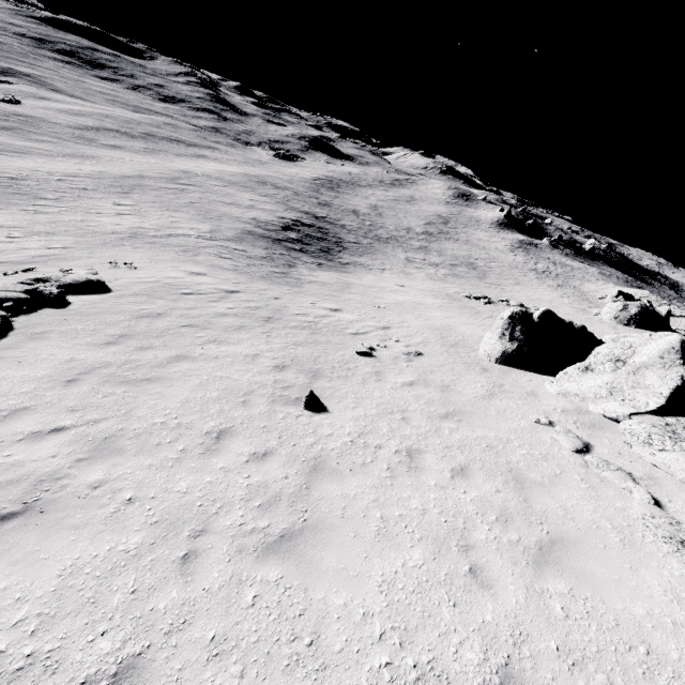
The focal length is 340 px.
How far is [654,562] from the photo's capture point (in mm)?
5559

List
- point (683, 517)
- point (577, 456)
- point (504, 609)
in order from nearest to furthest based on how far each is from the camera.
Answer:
point (504, 609)
point (683, 517)
point (577, 456)

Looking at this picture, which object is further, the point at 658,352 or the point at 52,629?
the point at 658,352

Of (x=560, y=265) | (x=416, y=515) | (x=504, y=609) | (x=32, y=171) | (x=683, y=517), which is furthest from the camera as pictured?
(x=560, y=265)

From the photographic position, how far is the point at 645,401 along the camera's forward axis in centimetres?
1023

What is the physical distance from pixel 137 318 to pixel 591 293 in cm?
6183

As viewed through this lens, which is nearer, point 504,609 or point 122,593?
point 122,593

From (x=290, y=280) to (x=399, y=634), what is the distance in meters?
20.8

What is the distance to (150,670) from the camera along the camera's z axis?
3668 millimetres

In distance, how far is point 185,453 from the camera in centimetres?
675

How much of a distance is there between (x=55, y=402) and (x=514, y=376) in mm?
13878

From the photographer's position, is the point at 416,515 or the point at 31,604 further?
the point at 416,515

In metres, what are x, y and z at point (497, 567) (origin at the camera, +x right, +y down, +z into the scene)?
(2.37, 3.46, 5.25)

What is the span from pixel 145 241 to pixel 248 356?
17.7m

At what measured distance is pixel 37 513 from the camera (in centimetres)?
516

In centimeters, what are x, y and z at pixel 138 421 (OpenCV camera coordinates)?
(-442, 170, 742)

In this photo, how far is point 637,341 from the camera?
11.6 meters

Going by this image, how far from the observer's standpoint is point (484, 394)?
11.1 meters

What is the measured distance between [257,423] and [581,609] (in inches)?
255

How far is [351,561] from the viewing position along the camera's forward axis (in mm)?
5105

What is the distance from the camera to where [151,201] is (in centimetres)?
3294

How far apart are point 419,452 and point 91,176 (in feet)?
151

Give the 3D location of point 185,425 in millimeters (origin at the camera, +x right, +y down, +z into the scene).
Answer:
(-3444, 1822, 7523)
